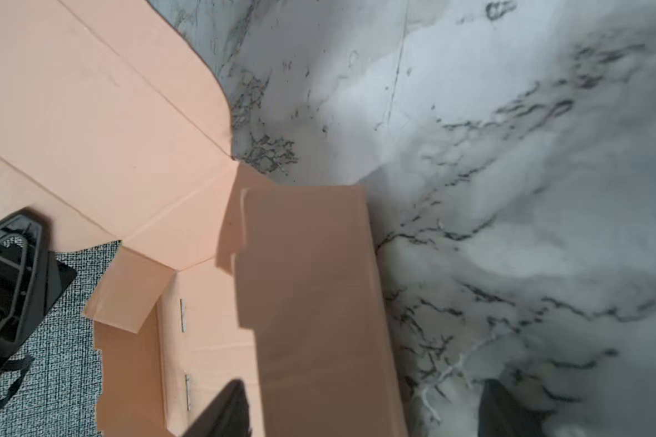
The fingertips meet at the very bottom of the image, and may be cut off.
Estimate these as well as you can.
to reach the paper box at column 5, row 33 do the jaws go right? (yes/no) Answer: no
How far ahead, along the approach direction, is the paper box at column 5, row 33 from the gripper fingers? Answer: Looks like 2.7 in.
